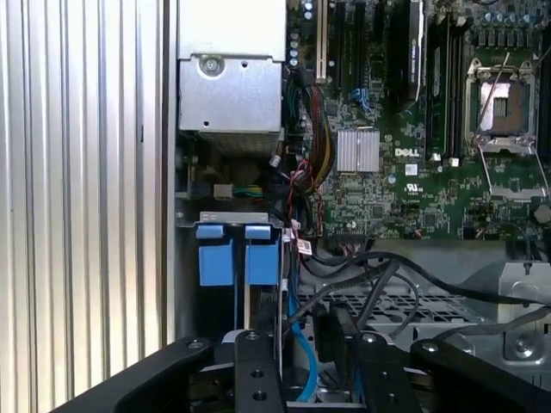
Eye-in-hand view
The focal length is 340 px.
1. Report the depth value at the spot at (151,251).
About 0.364 metres.
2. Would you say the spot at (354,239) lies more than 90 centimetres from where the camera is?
No.
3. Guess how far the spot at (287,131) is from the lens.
About 0.352 metres.
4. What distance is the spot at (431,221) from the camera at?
About 0.370 metres.
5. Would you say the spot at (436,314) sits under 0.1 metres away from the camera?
No.
